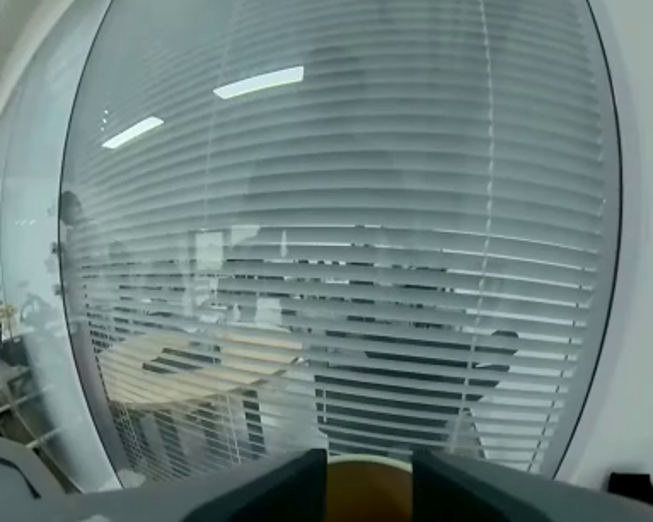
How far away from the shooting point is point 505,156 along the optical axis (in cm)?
26.5

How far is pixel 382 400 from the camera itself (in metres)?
0.309

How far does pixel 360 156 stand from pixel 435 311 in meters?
0.213

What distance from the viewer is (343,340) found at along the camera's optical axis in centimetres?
32.8

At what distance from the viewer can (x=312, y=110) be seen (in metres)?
0.352

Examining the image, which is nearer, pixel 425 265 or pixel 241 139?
pixel 425 265

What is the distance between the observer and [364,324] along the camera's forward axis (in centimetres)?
31.8

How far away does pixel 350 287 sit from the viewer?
12.75 inches

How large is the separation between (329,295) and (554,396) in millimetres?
336

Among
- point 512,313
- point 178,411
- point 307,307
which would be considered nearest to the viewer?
point 512,313

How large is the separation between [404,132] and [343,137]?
7.7 cm

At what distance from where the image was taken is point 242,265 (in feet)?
1.242

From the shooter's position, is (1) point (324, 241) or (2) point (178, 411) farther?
(2) point (178, 411)

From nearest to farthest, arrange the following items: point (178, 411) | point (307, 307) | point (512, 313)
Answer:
point (512, 313) < point (307, 307) < point (178, 411)

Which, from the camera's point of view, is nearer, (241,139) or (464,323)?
(464,323)

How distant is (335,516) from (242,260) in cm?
35.1

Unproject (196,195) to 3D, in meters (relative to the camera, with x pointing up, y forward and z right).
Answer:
(0.109, 0.408, -0.206)

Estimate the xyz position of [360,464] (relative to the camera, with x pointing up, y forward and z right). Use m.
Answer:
(-0.195, 0.196, 0.027)

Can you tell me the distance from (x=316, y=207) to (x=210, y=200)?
0.177 m

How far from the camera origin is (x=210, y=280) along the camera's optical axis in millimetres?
400

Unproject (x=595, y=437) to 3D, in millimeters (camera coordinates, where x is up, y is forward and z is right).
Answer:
(-205, 164, 338)

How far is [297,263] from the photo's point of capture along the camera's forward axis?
0.348 m

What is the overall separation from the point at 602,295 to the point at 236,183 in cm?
51.2
